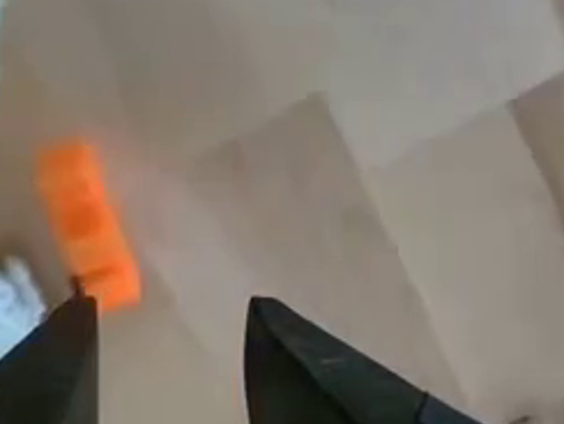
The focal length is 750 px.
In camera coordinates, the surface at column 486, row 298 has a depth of 169 mm.
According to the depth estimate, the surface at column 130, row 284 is 139 mm from the camera.
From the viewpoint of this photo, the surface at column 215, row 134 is 141 mm away.
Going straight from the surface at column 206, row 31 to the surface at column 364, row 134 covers 37 mm.
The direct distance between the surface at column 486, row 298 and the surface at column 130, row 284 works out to 76 mm.
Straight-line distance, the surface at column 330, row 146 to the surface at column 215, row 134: 22 mm.
